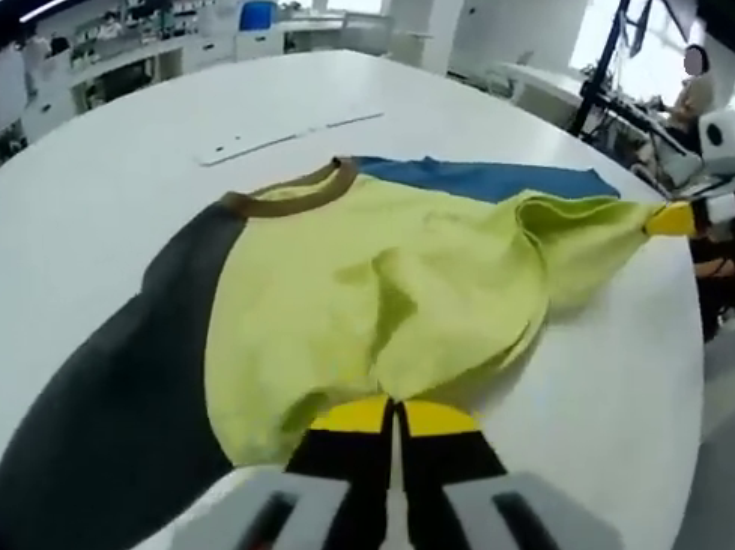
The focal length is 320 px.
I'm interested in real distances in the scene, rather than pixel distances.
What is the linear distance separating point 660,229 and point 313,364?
0.283m

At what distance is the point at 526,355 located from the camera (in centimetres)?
19.2

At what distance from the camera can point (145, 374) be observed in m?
0.150

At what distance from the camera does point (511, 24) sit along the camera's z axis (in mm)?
3190

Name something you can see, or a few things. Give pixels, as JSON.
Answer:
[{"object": "dark sleeve", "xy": [122, 409]}, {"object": "white table", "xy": [77, 199]}]

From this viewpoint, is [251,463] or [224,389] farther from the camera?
[224,389]

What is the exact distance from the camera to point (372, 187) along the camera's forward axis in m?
0.301

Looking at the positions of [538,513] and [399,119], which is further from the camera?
[399,119]

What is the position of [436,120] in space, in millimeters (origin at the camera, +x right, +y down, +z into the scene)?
(113, -260, 481)

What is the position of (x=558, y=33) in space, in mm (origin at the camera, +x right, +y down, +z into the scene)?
(2585, -3371, 2831)

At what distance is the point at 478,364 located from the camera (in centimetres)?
16.1

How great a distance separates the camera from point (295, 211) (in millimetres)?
263

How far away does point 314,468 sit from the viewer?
0.068 m

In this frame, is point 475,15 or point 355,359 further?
point 475,15

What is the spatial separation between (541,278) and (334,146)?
0.282m

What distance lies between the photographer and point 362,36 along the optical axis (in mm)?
2060

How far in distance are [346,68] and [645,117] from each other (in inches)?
31.71

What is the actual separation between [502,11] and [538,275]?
17.055 ft
